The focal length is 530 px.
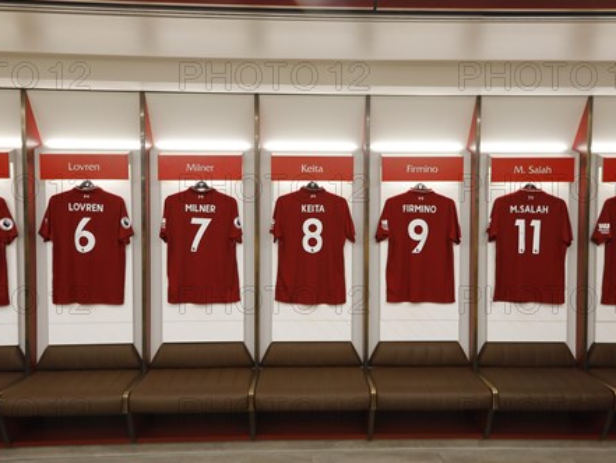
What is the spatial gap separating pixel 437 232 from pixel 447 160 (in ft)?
1.83

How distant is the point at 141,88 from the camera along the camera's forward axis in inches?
152

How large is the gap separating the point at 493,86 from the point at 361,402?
232cm

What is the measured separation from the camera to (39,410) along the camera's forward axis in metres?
3.34

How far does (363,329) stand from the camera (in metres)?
4.08

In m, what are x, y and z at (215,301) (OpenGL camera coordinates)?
(-0.69, -0.53, -4.04)

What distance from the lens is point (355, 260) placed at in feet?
13.5

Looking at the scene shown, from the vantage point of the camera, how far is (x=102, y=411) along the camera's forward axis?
11.1 ft

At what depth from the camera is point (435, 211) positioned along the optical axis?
405 centimetres

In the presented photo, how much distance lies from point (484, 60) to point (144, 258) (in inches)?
108

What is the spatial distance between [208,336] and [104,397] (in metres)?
0.91

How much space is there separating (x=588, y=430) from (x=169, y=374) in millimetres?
2949

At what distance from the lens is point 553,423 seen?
3.75 m

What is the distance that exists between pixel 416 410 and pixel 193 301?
180 cm

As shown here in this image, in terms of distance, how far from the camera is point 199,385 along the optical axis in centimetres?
357

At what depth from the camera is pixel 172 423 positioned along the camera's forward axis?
377 cm

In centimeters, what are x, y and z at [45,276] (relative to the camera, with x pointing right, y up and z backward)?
(-196, -33, -402)

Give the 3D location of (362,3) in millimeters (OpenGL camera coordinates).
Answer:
(252, 1050, -2446)
